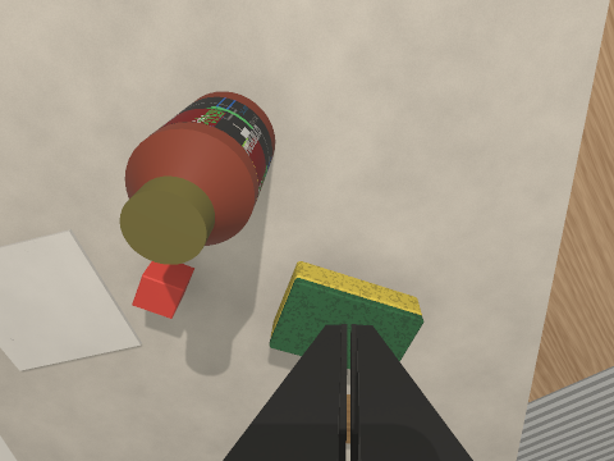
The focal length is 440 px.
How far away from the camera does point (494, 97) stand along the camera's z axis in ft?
0.77

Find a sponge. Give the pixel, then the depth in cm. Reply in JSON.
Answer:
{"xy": [342, 304], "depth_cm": 27.5}

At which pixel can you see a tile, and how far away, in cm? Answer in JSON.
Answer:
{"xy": [40, 300], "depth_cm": 31.6}

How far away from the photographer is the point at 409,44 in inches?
8.86

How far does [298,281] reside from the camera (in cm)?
27.0

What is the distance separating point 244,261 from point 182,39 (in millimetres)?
137

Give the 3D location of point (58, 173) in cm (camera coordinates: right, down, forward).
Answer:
(-14.6, -3.4, 27.3)

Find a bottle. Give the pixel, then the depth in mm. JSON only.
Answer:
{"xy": [197, 178], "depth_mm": 168}

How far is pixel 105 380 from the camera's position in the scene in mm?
355

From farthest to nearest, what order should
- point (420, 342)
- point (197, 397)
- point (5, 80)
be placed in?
point (197, 397)
point (420, 342)
point (5, 80)

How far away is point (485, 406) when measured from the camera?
35.2 centimetres

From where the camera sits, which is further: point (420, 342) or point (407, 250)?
point (420, 342)

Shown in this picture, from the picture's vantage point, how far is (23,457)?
1.326 feet

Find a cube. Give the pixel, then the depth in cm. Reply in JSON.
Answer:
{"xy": [163, 288], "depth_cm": 27.7}

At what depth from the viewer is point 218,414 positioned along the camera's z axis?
36.8cm

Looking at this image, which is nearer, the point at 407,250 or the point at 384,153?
the point at 384,153

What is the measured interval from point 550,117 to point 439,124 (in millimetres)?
64

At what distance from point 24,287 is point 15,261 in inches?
0.80

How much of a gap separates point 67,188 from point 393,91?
0.663 ft

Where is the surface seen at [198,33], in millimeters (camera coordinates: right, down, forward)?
(-55, -101, 230)

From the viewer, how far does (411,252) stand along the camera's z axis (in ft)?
0.94
